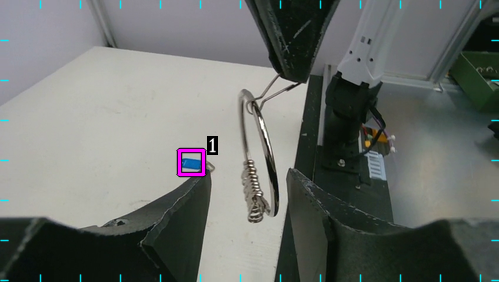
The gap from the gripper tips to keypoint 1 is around 0.347m.
